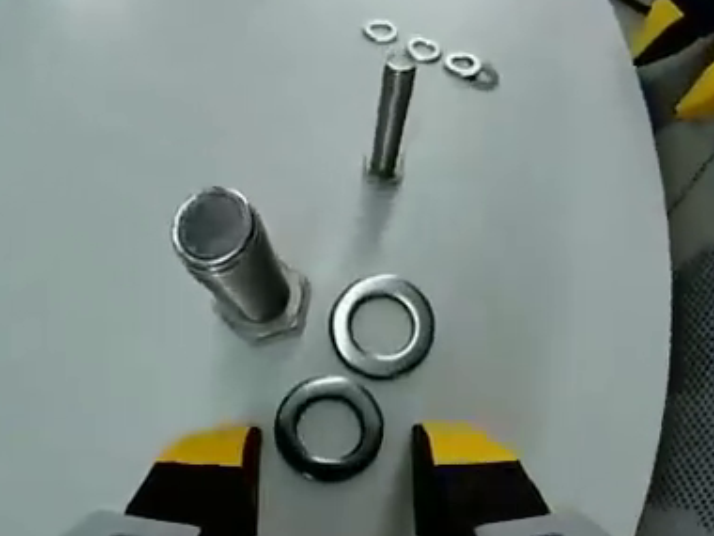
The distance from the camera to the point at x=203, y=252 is 2.9 in.
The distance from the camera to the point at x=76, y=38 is 7.3 in.
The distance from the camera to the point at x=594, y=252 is 6.0 in.
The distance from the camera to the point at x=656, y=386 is 5.3 in.
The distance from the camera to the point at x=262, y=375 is 5.2 in.
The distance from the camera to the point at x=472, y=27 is 7.7 in.
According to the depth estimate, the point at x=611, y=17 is 8.7 in from the camera.
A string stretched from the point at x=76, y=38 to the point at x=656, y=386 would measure 15.4 in.
